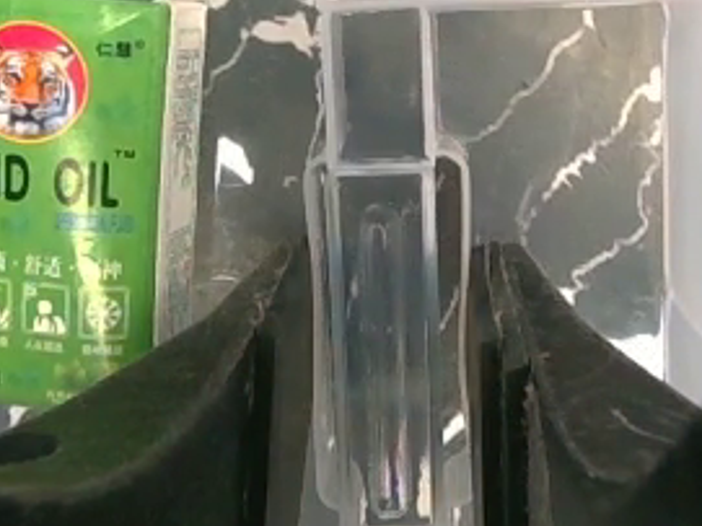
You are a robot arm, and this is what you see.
[request] What's the range from the camera to the surface at (156, 58)?
[reply] Roughly 13.1 centimetres.
[request] Distance from camera to the surface at (125, 265): does it exceed 8 centimetres? (Y/N)
[reply] Y.
[request] What's the camera depth reading for the surface at (252, 73)?
[reply] Roughly 29.3 centimetres.
[request] Work out how far the surface at (638, 60) is from the camera's viewpoint.
[reply] Roughly 28.9 centimetres.
[request] I want to know how far the surface at (125, 265) is from the surface at (638, 60).
[reply] Roughly 19.9 centimetres.
[request] Of the surface at (571, 73) and the surface at (413, 169), which lies nearer to the camera?
[reply] The surface at (413, 169).
[request] distance the surface at (542, 332) and the surface at (156, 58)
[reply] Roughly 6.2 centimetres.
